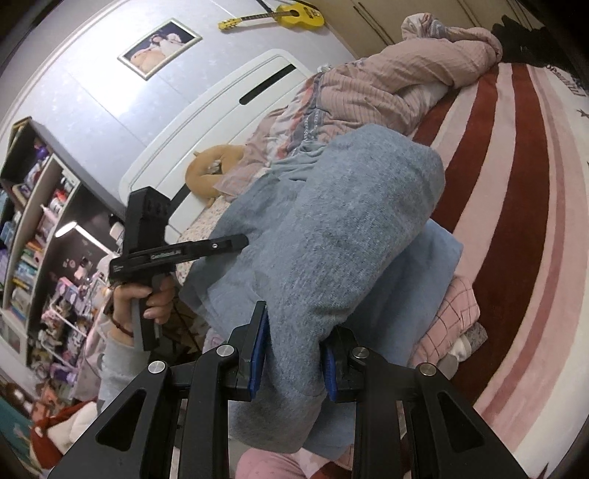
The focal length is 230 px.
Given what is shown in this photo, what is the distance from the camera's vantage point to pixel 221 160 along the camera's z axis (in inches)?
42.80

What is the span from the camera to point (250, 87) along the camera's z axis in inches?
44.96

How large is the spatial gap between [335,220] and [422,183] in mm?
52

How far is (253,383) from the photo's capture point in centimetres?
6.9

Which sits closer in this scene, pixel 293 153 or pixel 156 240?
pixel 156 240

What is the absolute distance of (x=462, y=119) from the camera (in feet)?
1.130

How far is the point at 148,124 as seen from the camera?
102.9 cm

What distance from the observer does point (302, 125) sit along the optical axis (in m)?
0.638

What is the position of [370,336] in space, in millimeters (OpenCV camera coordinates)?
(54, 57, 135)

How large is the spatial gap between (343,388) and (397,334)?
0.084 m

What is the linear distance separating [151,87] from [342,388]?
1.664 metres

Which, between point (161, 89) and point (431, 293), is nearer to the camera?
point (431, 293)

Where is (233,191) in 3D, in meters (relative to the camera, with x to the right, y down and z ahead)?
(-0.221, -0.235, 0.862)

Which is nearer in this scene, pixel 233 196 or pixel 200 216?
pixel 233 196

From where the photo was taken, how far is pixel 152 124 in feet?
3.413

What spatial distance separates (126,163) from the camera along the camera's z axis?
3.365ft

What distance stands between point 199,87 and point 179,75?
18.4 centimetres

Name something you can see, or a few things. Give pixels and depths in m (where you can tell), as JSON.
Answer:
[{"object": "bed", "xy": [522, 228]}, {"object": "pants", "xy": [350, 235], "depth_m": 0.091}]
